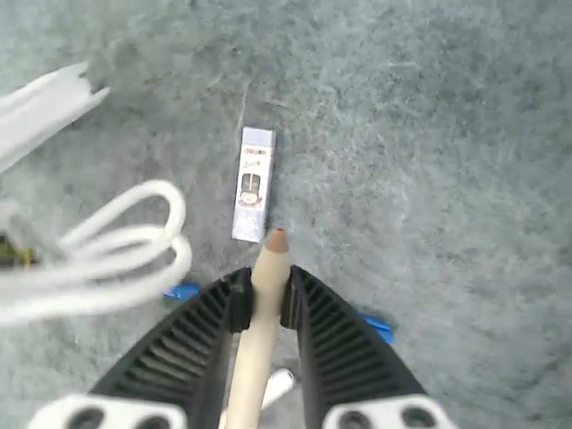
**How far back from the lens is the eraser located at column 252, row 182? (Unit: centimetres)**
21.6 cm from the camera.

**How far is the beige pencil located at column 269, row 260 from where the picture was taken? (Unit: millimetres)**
About 126 mm.

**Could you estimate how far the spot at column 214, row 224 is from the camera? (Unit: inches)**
I'd estimate 9.4 in.

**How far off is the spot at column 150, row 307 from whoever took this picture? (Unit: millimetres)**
About 251 mm.

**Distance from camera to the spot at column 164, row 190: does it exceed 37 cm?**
No

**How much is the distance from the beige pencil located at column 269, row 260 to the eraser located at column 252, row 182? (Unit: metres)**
Close to 0.096 m.

